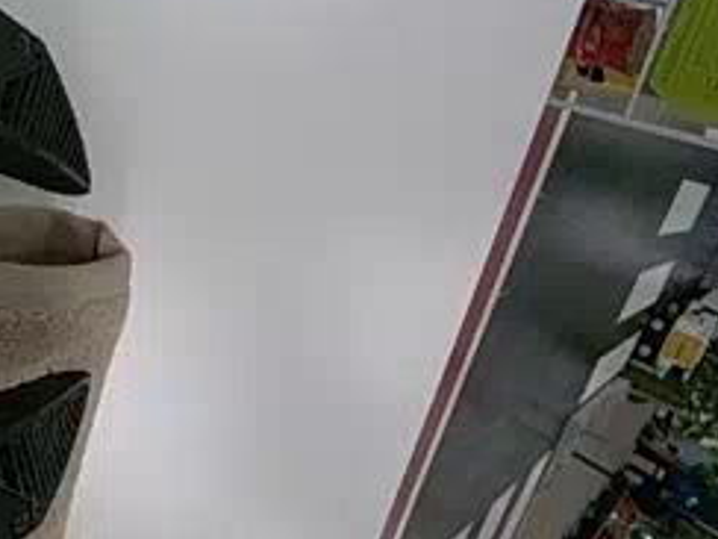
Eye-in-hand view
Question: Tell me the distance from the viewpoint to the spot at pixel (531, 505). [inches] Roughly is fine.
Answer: 273 inches.

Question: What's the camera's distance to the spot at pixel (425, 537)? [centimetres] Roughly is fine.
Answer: 416 centimetres.

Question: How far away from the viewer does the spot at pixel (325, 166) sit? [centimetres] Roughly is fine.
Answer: 34 centimetres.

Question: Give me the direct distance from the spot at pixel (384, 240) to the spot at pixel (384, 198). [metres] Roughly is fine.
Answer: 0.03 metres.

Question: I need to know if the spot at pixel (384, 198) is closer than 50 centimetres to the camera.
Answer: Yes.

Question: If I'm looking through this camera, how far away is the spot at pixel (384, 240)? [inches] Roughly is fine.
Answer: 16 inches.

